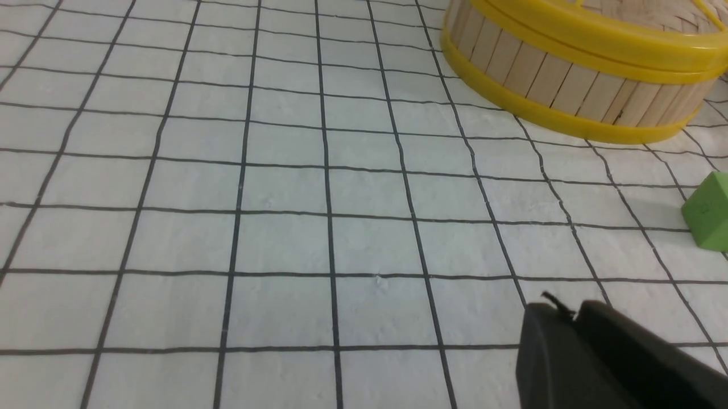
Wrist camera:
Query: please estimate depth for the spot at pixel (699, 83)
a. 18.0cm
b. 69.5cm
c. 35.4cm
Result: c
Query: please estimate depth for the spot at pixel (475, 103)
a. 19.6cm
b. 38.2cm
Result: b
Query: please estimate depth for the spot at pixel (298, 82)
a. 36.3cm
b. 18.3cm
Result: a
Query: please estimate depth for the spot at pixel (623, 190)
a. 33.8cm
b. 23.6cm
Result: a
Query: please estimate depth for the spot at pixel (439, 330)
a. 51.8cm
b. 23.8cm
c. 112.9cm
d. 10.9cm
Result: b
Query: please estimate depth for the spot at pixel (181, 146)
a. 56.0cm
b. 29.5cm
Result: b
